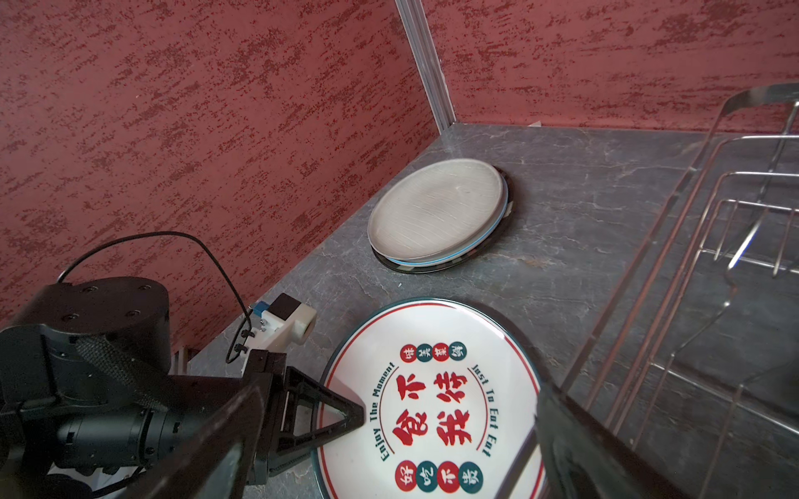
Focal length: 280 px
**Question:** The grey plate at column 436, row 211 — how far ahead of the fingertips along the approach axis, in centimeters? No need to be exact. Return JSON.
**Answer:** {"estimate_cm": 33}

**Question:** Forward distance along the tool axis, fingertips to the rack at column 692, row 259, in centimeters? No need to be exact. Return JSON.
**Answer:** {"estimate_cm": 16}

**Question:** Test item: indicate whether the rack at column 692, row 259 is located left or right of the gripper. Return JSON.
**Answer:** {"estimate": "right"}

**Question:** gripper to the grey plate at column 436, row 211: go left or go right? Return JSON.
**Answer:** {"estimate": "right"}

